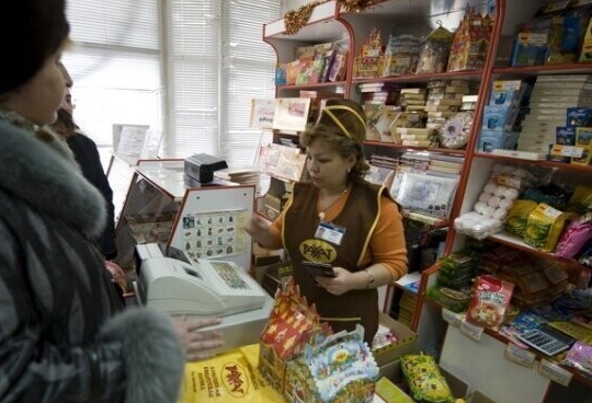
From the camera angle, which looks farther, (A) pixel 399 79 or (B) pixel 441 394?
(A) pixel 399 79

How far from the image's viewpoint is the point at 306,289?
1733 millimetres

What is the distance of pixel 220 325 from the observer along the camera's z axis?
124cm

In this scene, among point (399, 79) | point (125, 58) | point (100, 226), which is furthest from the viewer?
point (125, 58)

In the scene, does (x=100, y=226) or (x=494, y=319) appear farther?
(x=494, y=319)

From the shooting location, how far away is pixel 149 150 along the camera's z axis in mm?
3126

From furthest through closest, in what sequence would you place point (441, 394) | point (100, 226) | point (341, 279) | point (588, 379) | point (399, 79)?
point (399, 79)
point (441, 394)
point (588, 379)
point (341, 279)
point (100, 226)

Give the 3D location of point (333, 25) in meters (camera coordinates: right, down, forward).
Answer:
(0.27, -1.34, 3.12)

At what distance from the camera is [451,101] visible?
7.99ft

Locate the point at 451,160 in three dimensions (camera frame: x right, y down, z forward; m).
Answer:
(0.89, -0.23, 2.38)

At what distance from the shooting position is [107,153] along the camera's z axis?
3755 millimetres

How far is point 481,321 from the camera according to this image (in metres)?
2.16

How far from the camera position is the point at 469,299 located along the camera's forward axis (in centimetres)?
231

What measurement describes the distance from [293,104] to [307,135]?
176 centimetres

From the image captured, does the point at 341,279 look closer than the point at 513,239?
Yes

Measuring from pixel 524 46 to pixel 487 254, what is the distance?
113 cm

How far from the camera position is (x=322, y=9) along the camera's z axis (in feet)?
9.56

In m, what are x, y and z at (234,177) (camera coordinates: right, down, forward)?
(-0.39, -0.14, 2.32)

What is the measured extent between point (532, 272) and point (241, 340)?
5.92 feet

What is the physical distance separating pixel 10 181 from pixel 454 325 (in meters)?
2.40

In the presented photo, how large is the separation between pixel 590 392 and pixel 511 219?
102 centimetres

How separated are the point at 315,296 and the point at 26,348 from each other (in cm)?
132

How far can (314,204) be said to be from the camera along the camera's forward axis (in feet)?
5.57
